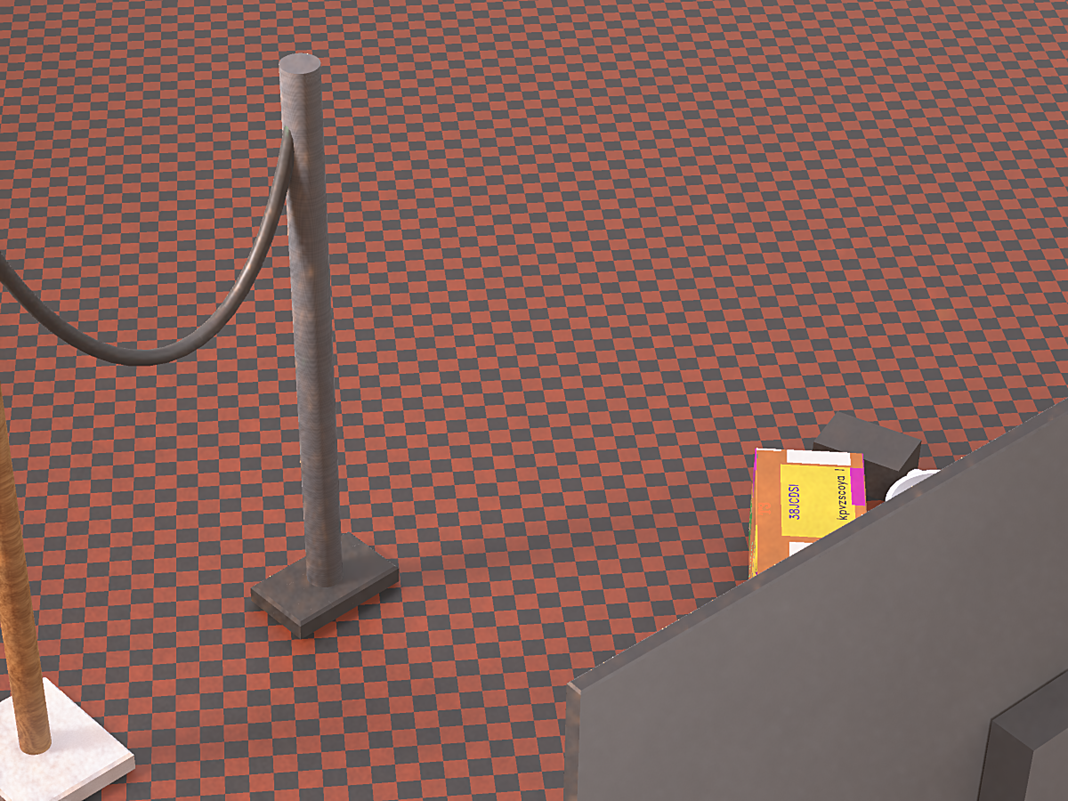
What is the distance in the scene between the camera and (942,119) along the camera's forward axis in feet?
6.989

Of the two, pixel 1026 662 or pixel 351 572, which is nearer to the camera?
pixel 1026 662

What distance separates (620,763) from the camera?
3.195 feet

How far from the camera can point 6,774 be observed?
149.3 cm

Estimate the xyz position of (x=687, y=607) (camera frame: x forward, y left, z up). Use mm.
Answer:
(1640, -99, -133)

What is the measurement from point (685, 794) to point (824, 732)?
8.1cm

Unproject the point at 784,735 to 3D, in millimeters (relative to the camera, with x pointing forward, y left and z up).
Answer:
(1046, -103, -138)

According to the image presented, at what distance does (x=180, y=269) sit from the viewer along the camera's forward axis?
1939mm

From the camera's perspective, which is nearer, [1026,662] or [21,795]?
[1026,662]

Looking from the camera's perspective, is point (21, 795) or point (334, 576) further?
point (334, 576)

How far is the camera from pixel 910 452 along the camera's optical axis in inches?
67.85

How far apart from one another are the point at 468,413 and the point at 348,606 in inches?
8.83

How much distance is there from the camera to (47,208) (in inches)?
78.91

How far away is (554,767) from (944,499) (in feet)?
1.772

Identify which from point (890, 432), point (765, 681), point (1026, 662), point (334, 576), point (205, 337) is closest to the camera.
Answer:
point (765, 681)

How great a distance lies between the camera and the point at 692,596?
1.648 m

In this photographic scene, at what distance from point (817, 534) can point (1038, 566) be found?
47.5 cm

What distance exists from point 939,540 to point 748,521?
0.658 metres

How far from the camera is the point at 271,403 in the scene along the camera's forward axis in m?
1.806

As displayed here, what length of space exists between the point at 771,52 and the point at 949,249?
0.328m

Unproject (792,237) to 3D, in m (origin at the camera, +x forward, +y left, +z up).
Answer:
(1.985, -0.202, 0.128)

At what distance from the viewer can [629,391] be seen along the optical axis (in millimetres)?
1823

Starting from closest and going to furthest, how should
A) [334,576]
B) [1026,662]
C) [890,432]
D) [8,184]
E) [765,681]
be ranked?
[765,681] < [1026,662] < [334,576] < [890,432] < [8,184]
